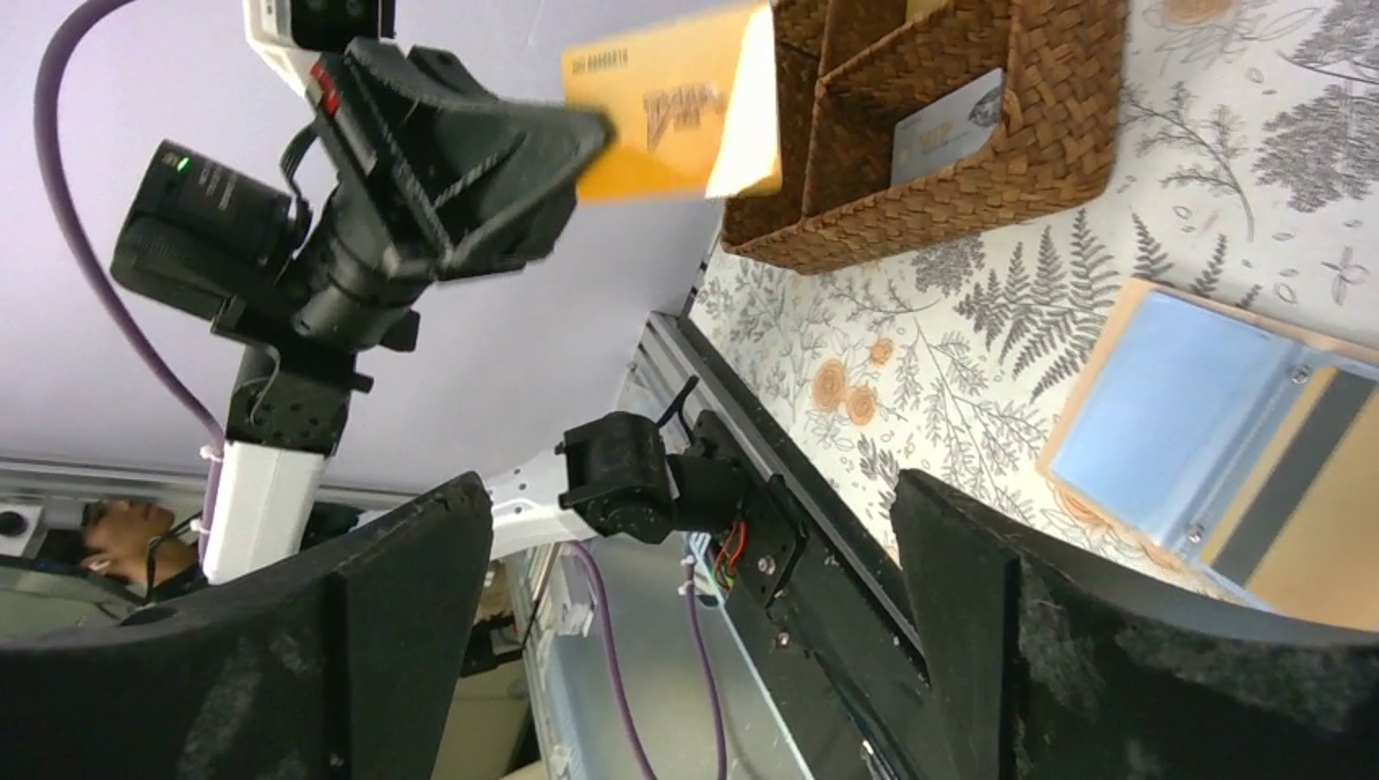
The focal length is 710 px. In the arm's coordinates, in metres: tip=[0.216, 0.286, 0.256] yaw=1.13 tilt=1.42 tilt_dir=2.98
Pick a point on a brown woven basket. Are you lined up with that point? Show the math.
Brown woven basket: pixel (1051, 39)
Going straight down, the gripper lands at: (1273, 561)
Error right in the image: about -0.001 m
Error up in the image: about 0.229 m
Image right, in the arm's axes = (cos(yaw), sin(yaw)) = (cos(1.13), sin(1.13)) = (0.427, 0.904)
Image up, in the arm's axes = (-sin(yaw), cos(yaw)) = (-0.904, 0.427)
Move = error right * image right + error up * image up = -0.001 * (0.427, 0.904) + 0.229 * (-0.904, 0.427) = (-0.207, 0.097) m
Target = tip + move = (0.216, 0.286) + (-0.207, 0.097) = (0.009, 0.383) m
Length of the move = sqrt((-0.207)^2 + 0.097^2) = 0.229 m
Lined up (within 0.02 m)? 0.229 >= 0.02, so no
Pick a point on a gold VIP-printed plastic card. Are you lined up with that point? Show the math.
Gold VIP-printed plastic card: pixel (677, 77)
Going straight down, the gripper lands at: (1273, 561)
Error right in the image: about -0.024 m
Error up in the image: about 0.140 m
Image right, in the arm's axes = (cos(yaw), sin(yaw)) = (cos(1.13), sin(1.13)) = (0.427, 0.904)
Image up, in the arm's axes = (-sin(yaw), cos(yaw)) = (-0.904, 0.427)
Move = error right * image right + error up * image up = -0.024 * (0.427, 0.904) + 0.140 * (-0.904, 0.427) = (-0.137, 0.038) m
Target = tip + move = (0.216, 0.286) + (-0.137, 0.038) = (0.079, 0.324) m
Length of the move = sqrt((-0.137)^2 + 0.038^2) = 0.142 m
Lined up (within 0.02 m)? 0.142 >= 0.02, so no
